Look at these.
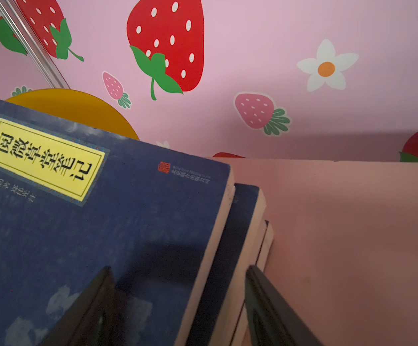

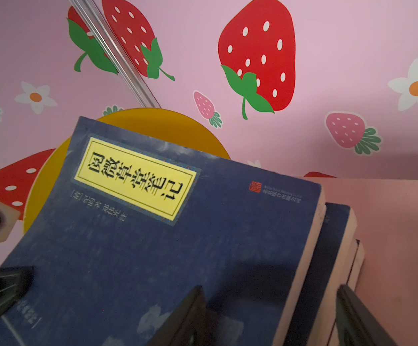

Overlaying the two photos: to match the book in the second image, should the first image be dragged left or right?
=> right
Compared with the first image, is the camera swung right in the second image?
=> no
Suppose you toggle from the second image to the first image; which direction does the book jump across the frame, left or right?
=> left
